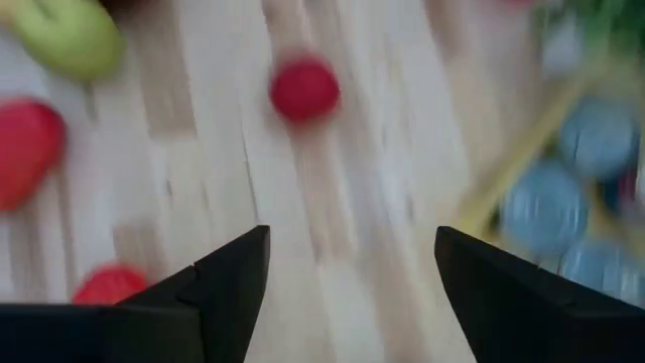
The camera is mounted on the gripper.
Need to know the nearer one: pixel (220, 54) or the small red ball seen at (304, 89). Reply in plain English.

Comparing how far pixel (220, 54) and the small red ball seen at (304, 89) are from the camera, the nearer is the small red ball seen at (304, 89).

Need to know the nearer one: pixel (566, 288) or pixel (439, 283). Reply in plain English.

Comparing how far pixel (566, 288) and pixel (439, 283) are from the camera, the nearer is pixel (566, 288).

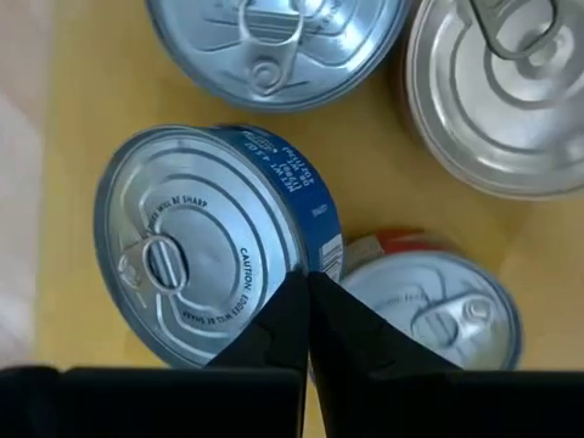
Need to know the nearer one: the blue-labelled can seen at (202, 248) or the red-labelled can seen at (433, 309). Reply in plain English.

Comparing how far the blue-labelled can seen at (202, 248) and the red-labelled can seen at (433, 309) are from the camera, the nearer is the blue-labelled can.

Need to know the nearer one: pixel (479, 349) or pixel (307, 410). Reply in plain English.

Comparing how far pixel (479, 349) and pixel (307, 410) are from the camera, the nearer is pixel (479, 349).

